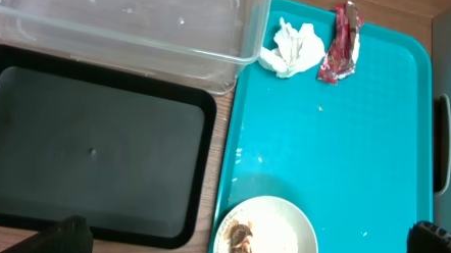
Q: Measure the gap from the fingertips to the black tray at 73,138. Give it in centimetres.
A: Approximately 36.3 centimetres.
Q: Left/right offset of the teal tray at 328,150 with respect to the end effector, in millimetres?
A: Roughly 107 millimetres to the right.
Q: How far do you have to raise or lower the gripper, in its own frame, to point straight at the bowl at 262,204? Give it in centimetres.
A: For the arm to point straight at the bowl at 262,204, its up/down shift in the tool frame is 20.6 centimetres down.
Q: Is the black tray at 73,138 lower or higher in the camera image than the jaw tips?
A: The black tray at 73,138 is higher in the camera image.
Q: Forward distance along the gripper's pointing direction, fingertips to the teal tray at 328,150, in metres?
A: About 0.327 metres along the axis.
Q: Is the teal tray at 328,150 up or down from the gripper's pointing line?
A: To aim directly at the teal tray at 328,150, the end effector must shift, in its own frame, down.
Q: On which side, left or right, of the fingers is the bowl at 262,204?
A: Right!
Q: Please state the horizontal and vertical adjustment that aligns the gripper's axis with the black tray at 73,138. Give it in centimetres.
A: It's 21.0 centimetres to the left and 12.2 centimetres down.
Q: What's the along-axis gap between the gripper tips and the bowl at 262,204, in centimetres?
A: 25.1 centimetres in the pointing direction.
